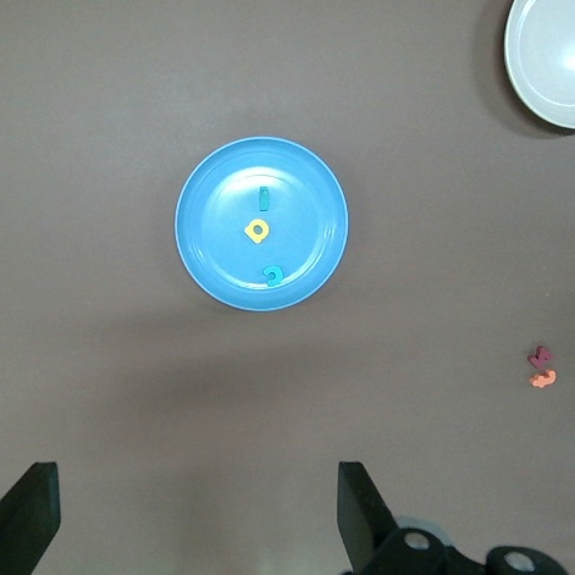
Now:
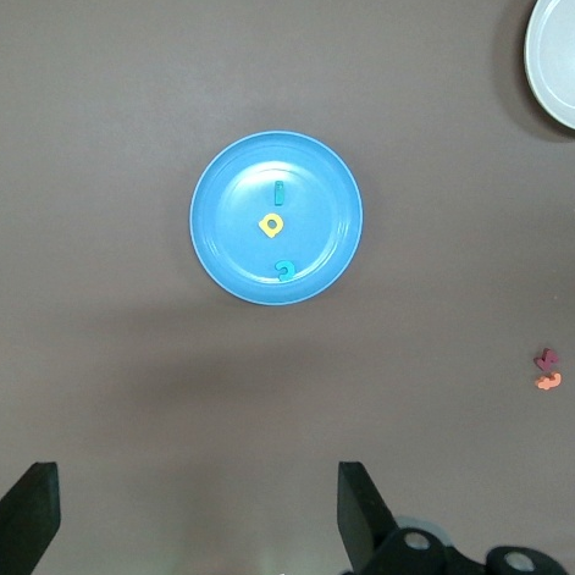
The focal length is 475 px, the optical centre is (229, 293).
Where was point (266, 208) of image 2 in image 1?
[252, 214]
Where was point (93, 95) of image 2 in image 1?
[75, 107]
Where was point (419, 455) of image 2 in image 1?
[415, 457]
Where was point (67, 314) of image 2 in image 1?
[57, 326]
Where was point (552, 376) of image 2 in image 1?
[546, 374]
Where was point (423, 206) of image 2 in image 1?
[409, 207]
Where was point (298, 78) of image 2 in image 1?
[279, 84]
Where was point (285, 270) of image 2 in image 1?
[272, 275]
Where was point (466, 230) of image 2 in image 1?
[454, 229]
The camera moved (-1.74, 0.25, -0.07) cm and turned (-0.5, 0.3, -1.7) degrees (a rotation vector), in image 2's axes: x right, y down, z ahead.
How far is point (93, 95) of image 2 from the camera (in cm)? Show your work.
Match in image 1: (75, 107)
Lens distortion: small
Without the rotation = (75, 107) rotated by (0.5, -0.3, 1.7) degrees = (77, 97)
Disparity in x = 77 − 93 = -16 px
Pixels from centre = 77 − 229 = -152 px
Depth = (focal length × move right − pixels from centre × move ahead) ÷ disparity = (475 × (-1.74) − (-152) × (-0.07)) ÷ (-16) = (-826.5 − 10.64) ÷ (-16) = -837.14 ÷ (-16) = 52.3 cm
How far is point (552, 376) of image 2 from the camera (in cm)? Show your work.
Match in image 1: (546, 374)
Lens distortion: small
Without the rotation = (546, 374) rotated by (0.5, -0.3, 1.7) degrees = (539, 379)
Disparity in x = 539 − 552 = -13 px
Pixels from centre = 539 − 229 = 310 px
Depth = (focal length × move right − pixels from centre × move ahead) ÷ disparity = (475 × (-1.74) − 310 × (-0.07)) ÷ (-13) = (-826.5 − (-21.7)) ÷ (-13) = -804.8 ÷ (-13) = 61.9 cm
